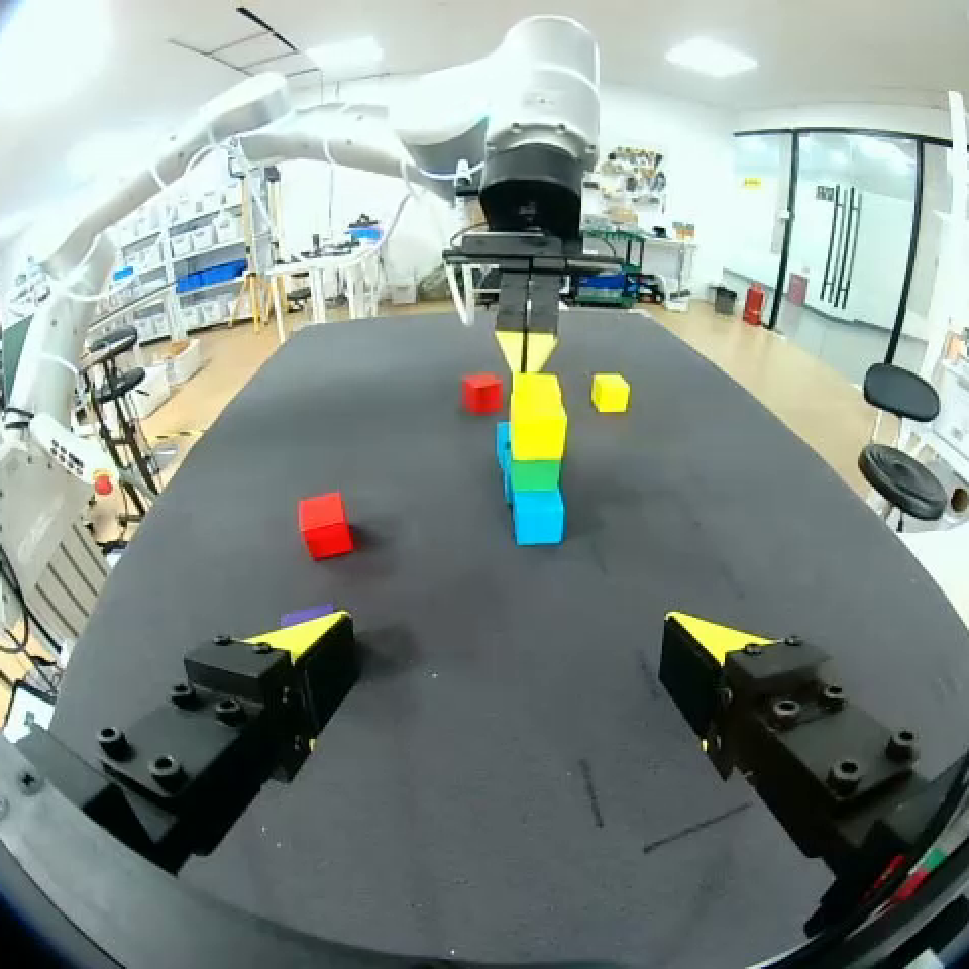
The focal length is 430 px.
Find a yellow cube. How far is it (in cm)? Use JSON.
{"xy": [612, 392], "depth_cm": 43.1}
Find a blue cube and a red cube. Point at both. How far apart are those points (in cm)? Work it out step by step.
Blue cube: pixel (540, 509), depth ≈ 27.0 cm
Red cube: pixel (324, 525), depth ≈ 24.6 cm
Gap in the image plane ≈ 13.6 cm
Depth gap = 27.0 - 24.6 = 2.4 cm
Straight-line distance = √(gap in the image plane² + depth gap²) = √(13.6² + 2.4²) = 13.8 cm
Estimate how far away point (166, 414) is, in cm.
204.8
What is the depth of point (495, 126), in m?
0.263
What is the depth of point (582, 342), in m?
0.624
